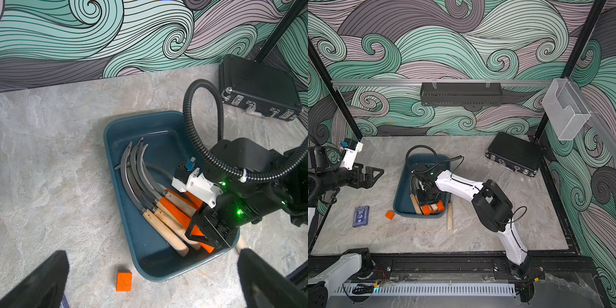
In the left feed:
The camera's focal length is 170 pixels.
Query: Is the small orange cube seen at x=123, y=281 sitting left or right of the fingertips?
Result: Should be left.
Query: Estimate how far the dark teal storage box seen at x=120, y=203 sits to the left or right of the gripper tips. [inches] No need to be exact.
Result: Approximately 3 in to the left.
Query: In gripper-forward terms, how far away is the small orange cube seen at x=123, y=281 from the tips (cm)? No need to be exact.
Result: Roughly 14 cm.
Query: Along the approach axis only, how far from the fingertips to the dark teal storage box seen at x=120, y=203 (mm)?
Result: Around 218 mm to go.
